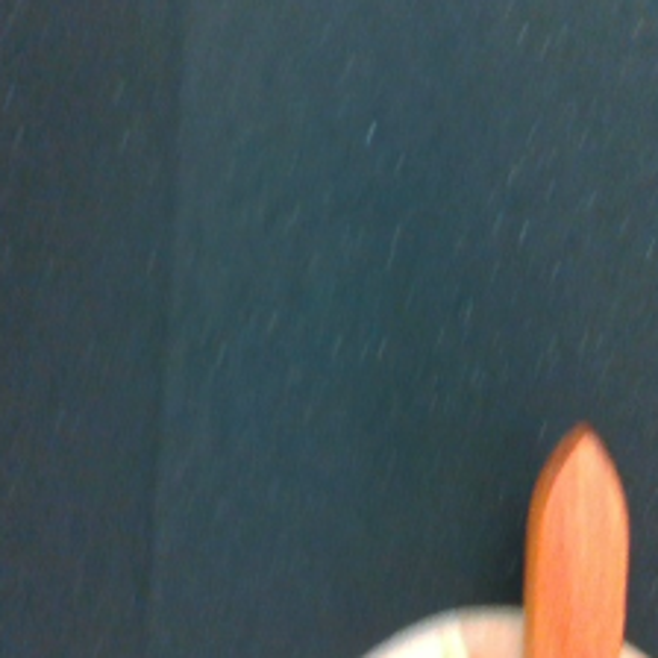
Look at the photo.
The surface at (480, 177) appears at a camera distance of 15.8 cm.
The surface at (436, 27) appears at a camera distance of 15.9 cm.
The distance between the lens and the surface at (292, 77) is 15.9 cm.
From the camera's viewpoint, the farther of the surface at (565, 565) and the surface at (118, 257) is the surface at (118, 257).
